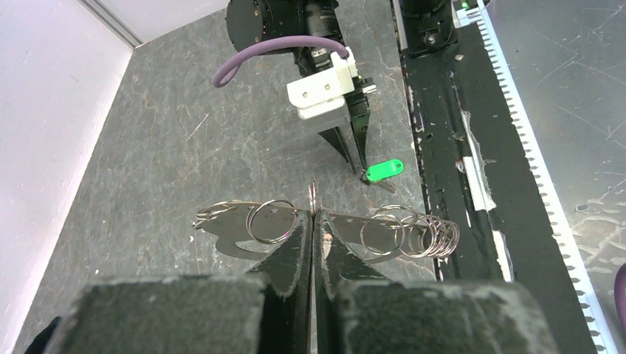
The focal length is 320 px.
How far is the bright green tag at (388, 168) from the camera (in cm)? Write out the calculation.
Real span ≈ 4.9 cm
Opposite edges: (366, 176), (402, 164)
Apparent span = sqrt((402 - 366)^2 + (176 - 164)^2) = 38 px
Depth = focal length * real span / apparent span = 320 * 4.9 / 38 = 41.3 cm
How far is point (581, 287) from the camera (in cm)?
28.6
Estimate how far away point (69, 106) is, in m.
0.730
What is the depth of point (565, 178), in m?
0.329
